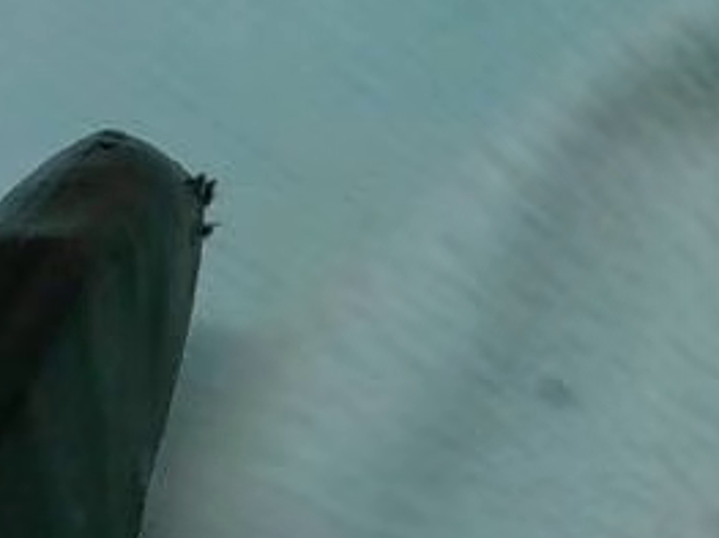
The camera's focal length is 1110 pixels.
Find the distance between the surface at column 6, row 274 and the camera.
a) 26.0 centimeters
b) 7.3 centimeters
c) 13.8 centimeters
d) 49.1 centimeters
b)
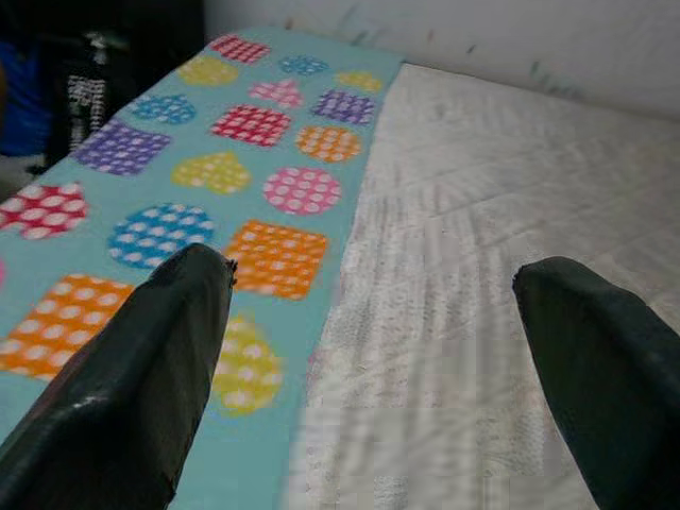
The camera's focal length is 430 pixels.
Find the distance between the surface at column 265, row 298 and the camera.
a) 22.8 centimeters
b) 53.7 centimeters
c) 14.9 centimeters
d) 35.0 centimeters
b)
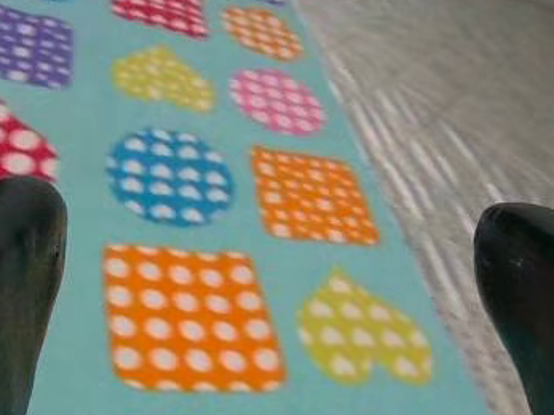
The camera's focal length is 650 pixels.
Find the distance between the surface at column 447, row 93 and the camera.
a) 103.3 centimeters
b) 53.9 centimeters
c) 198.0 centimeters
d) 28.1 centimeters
a)
